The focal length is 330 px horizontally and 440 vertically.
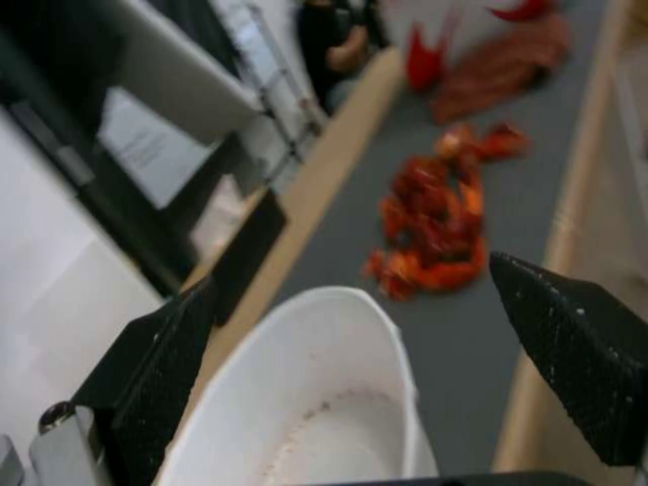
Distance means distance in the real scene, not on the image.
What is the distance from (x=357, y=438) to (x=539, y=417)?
16.6 centimetres

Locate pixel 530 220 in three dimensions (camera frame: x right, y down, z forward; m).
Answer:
(0.231, -0.020, 0.371)

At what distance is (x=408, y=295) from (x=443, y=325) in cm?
6.2

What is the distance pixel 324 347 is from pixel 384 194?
11.29 inches

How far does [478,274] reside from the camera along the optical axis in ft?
1.18

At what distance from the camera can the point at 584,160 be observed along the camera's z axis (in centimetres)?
38.5

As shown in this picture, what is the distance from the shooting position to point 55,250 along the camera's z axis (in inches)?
23.49

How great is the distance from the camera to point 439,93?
2.252 ft

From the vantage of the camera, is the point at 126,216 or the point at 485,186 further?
the point at 126,216

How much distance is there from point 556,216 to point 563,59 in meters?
0.28

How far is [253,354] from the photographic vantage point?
37.5 cm

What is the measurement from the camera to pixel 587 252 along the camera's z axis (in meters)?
0.32

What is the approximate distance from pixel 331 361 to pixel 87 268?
1.738 ft

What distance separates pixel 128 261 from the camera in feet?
2.21

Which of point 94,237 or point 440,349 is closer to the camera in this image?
point 440,349

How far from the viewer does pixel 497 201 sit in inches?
16.54

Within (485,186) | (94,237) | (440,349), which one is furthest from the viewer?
(94,237)

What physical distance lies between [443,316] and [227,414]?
244 mm

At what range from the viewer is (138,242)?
2.218ft

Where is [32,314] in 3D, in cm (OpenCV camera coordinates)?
(-52.2, 9.4, 58.6)

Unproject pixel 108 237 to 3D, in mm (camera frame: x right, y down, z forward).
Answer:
(-429, -10, 653)

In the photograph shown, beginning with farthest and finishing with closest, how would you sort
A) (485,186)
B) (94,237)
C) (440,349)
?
(94,237), (485,186), (440,349)
